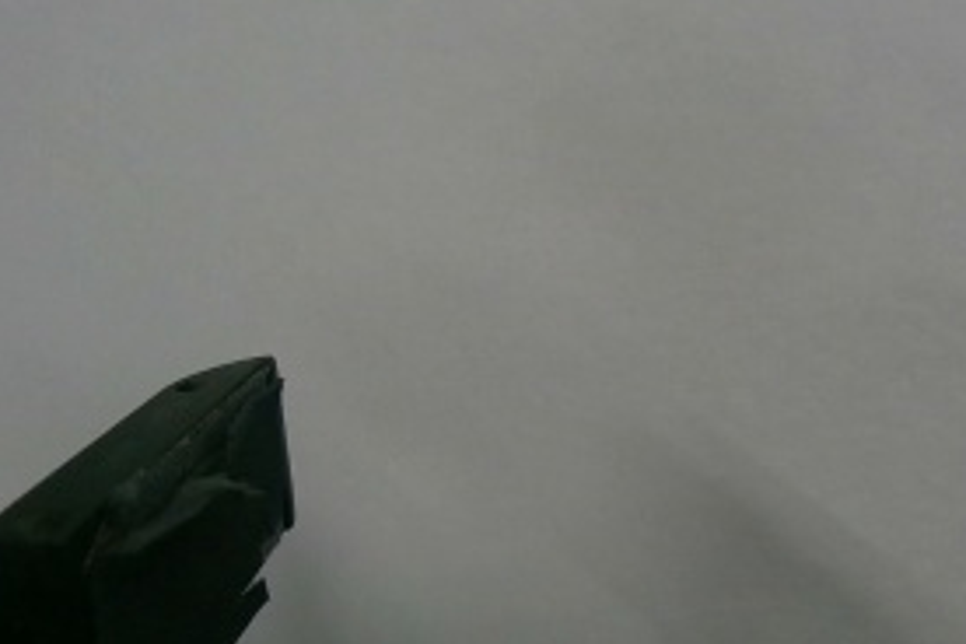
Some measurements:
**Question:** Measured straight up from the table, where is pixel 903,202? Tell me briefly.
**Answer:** Its height is 0 inches.

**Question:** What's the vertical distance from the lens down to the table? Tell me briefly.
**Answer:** It's 6 inches up.

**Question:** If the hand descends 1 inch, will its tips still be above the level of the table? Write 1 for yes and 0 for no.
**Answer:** 1

